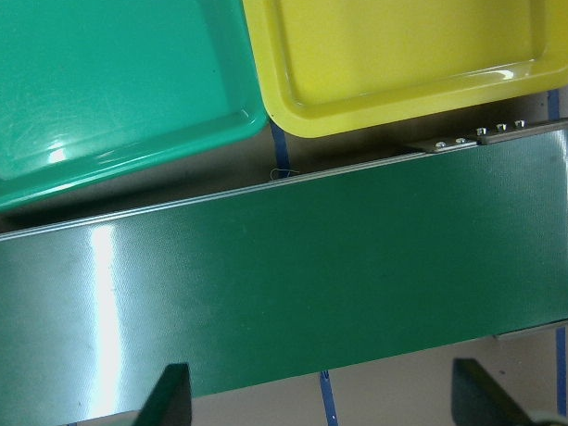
How far does the spot at pixel [284, 406] sit from the spot at pixel [564, 351]? Use inches.
11.3 in.
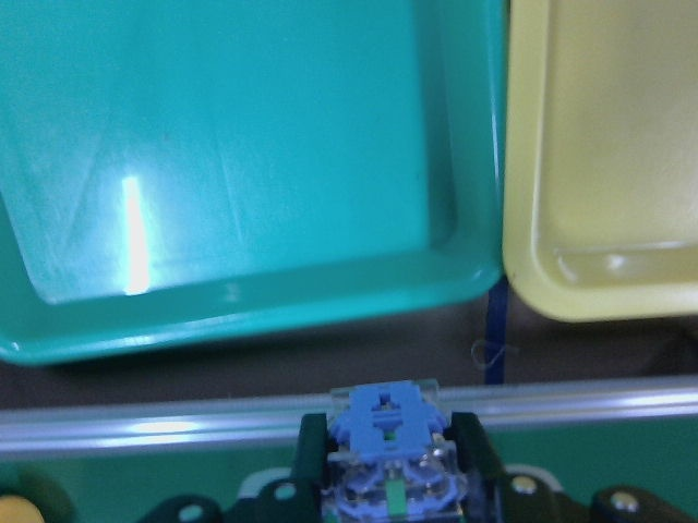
How far does the spot at pixel [315, 71] sit from the spot at pixel [528, 343]? Use inches.
6.8 in.
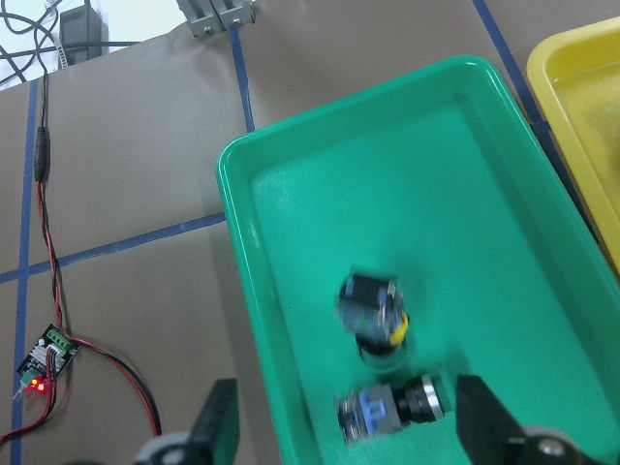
How far does the spot at pixel [30, 198] sit from the spot at pixel [308, 187]? Use inches.
11.6 in.
